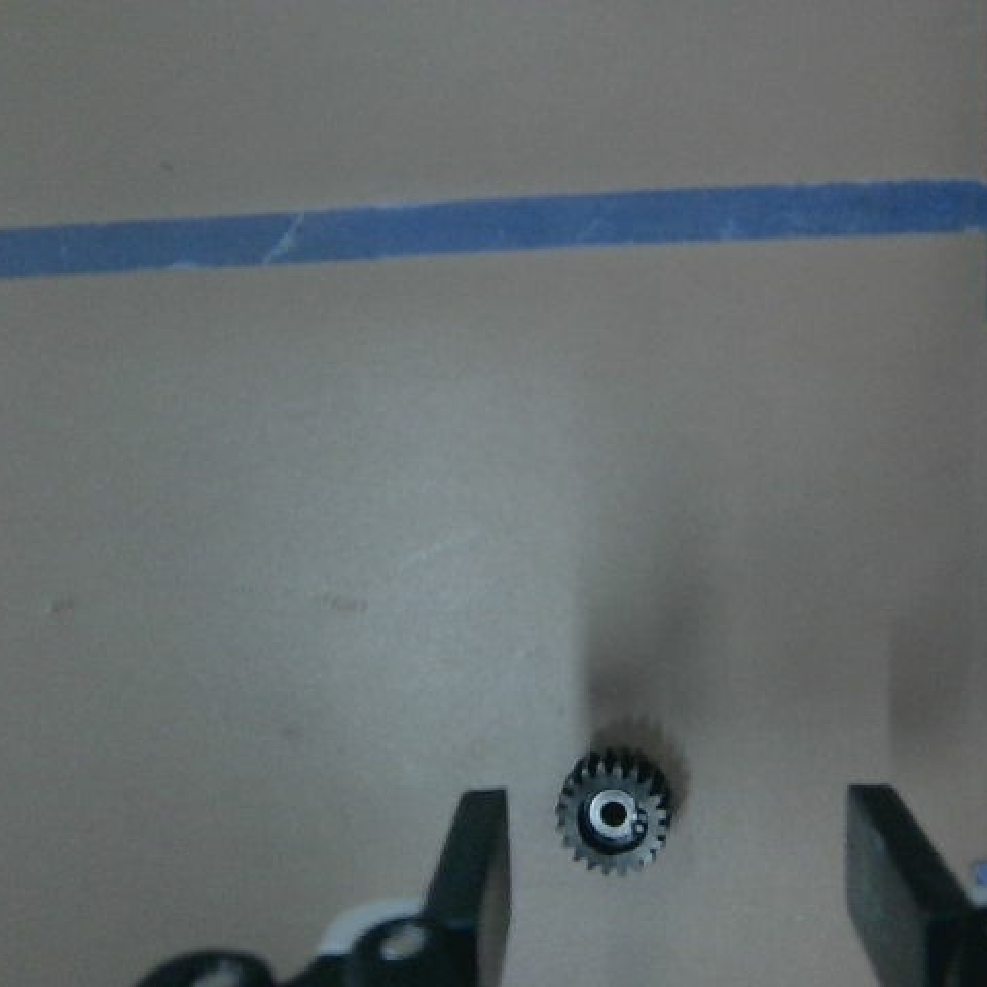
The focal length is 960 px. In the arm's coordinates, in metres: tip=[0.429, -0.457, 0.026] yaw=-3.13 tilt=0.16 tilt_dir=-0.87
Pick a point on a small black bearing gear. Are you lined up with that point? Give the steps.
Small black bearing gear: pixel (615, 800)
Where the gripper would land: (679, 791)
Offset right in the image ≈ -0.012 m
Offset up in the image ≈ -0.001 m
Image right, in the arm's axes = (cos(yaw), sin(yaw)) = (cos(-3.13), sin(-3.13)) = (-1.000, -0.012)
Image up, in the arm's axes = (-sin(yaw), cos(yaw)) = (0.012, -1.000)
Move = offset right × image right + offset up × image up = -0.012 × (-1.000, -0.012) + (-0.001) × (0.012, -1.000) = (0.012, 0.001) m
Target = tip + move = (0.429, -0.457) + (0.012, 0.001) = (0.441, -0.456) m
Distance to move = √(0.012² + 0.001²) = 0.012 m
Lined up (within 0.02 m)? 0.012 < 0.02, so yes
